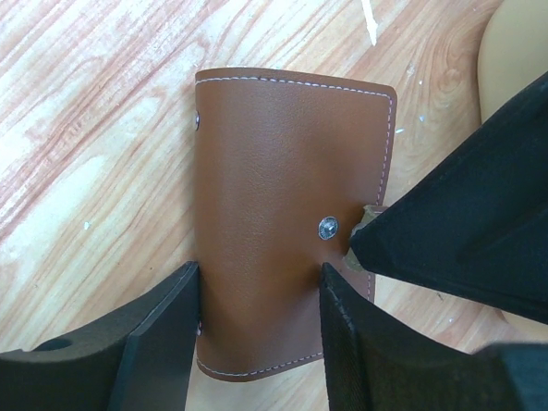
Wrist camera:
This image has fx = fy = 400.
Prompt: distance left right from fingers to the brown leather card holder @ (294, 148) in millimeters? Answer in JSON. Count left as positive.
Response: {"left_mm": -13}

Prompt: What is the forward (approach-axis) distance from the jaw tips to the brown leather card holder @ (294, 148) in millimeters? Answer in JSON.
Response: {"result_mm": 21}

